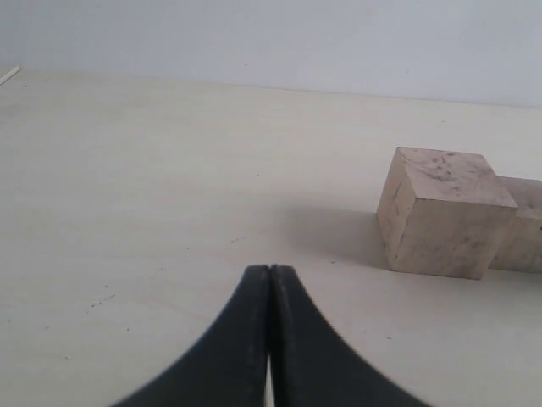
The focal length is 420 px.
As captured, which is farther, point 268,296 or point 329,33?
point 329,33

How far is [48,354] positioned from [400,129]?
18.98 inches

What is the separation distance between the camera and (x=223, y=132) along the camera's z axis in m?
0.538

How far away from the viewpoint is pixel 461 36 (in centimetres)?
61.5

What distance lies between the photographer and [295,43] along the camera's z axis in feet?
2.056

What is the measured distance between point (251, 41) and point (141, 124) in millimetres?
213

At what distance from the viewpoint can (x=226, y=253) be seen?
0.362 meters

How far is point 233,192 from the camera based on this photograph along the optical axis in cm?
43.2

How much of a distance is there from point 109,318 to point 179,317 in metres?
0.050

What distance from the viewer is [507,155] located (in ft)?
1.766

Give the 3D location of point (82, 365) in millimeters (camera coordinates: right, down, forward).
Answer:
(-122, 117, 274)

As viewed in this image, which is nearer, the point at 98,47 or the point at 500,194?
the point at 500,194

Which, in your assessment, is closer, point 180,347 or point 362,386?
point 362,386

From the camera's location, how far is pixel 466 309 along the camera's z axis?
324 mm

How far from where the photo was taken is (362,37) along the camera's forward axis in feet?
2.032

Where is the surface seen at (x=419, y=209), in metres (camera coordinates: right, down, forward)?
(0.113, 0.019, 0.315)

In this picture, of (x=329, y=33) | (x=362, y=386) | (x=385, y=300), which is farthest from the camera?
(x=329, y=33)

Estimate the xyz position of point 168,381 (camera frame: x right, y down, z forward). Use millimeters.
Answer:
(-15, 30, 63)

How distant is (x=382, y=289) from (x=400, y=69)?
1.381 ft

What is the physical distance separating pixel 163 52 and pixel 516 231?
1.740 ft

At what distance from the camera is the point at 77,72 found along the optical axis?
66.8 centimetres

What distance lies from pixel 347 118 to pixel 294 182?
19.0 cm

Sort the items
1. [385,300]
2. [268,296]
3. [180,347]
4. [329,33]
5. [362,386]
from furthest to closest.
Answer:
[329,33], [385,300], [180,347], [268,296], [362,386]
